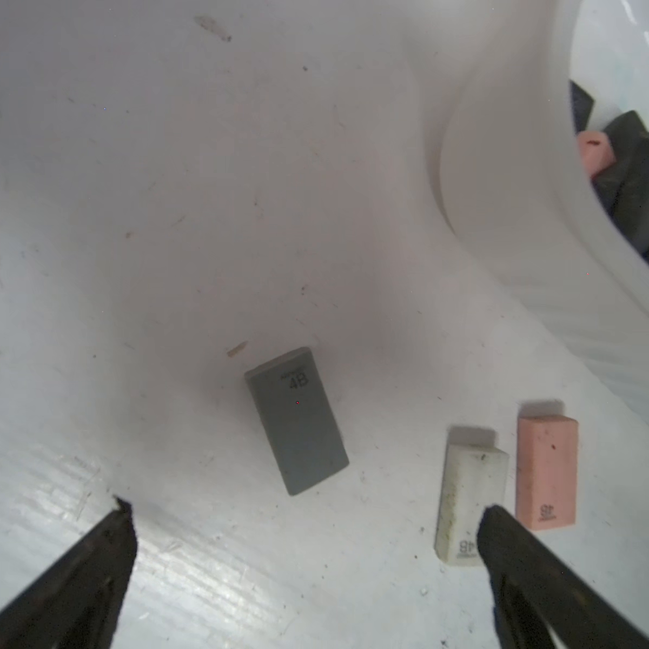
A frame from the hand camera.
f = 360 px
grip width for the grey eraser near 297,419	2.5 cm.
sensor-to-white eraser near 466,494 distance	14.8 cm.
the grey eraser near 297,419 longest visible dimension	4.6 cm.
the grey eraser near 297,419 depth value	12.9 cm.
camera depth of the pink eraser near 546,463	15.8 cm.
